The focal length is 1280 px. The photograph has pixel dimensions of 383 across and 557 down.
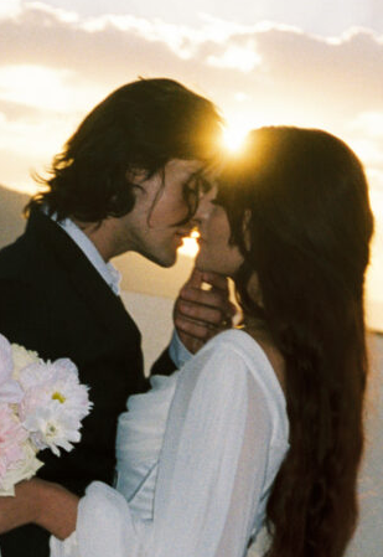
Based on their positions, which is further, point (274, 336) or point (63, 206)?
point (63, 206)

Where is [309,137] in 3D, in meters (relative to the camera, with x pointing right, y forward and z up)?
(0.22, 2.48, 0.27)

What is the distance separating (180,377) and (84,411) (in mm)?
219

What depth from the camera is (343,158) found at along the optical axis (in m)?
2.47

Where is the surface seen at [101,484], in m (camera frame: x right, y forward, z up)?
(-0.17, 2.40, -0.39)

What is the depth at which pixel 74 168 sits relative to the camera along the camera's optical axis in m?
2.97

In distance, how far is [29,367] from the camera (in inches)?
89.5

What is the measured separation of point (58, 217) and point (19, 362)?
666 millimetres

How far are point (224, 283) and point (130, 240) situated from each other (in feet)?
1.01

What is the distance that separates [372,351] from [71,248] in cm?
68

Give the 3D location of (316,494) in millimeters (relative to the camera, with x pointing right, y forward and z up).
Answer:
(240, 2431, -412)

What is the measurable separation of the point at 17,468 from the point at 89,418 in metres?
0.34

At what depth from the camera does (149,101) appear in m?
3.06

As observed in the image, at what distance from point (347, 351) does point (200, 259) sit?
0.42 meters

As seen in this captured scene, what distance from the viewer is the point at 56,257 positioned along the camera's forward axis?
272 centimetres

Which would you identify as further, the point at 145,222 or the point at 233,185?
the point at 145,222

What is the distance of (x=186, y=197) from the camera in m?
3.03

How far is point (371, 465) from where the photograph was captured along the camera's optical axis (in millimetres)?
15917

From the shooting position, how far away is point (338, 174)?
245 cm

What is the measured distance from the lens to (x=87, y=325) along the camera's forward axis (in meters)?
2.62

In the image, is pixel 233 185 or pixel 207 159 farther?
pixel 207 159
